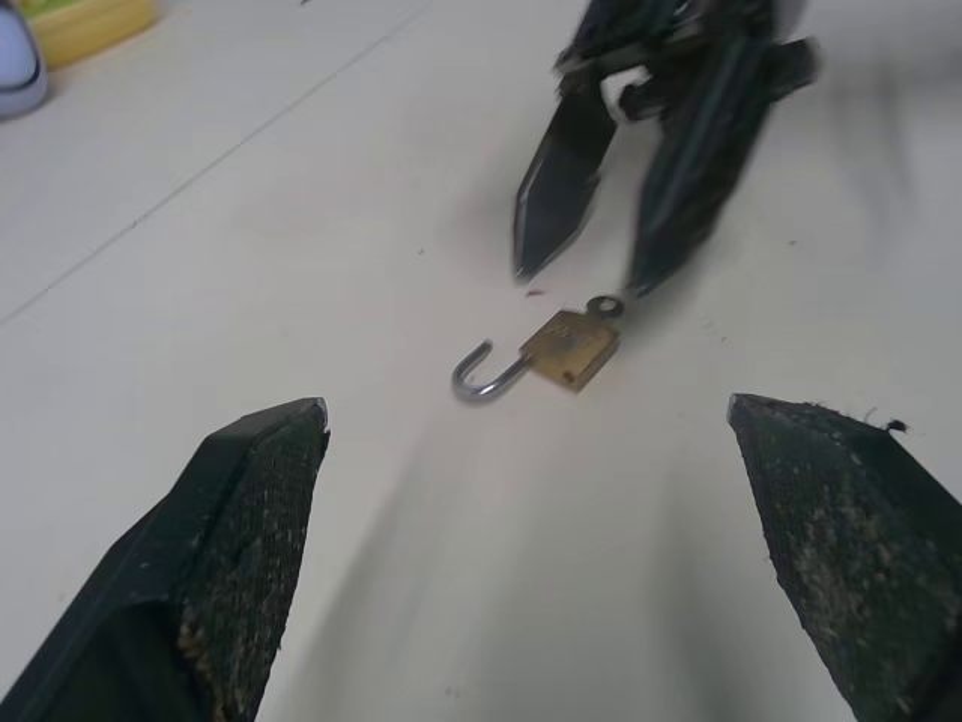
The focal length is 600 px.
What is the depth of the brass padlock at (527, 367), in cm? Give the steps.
True size ≈ 5.2 cm
Edges: (458, 396), (617, 331)
Size in the image = sqrt((617 - 458)^2 + (396 - 331)^2) = 172 px
Distance = focal length * true size / size in the image = 600 * 5.2 / 172 = 18.1 cm
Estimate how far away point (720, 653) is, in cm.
11.8
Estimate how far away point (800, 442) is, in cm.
8.1
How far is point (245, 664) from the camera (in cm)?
6.8
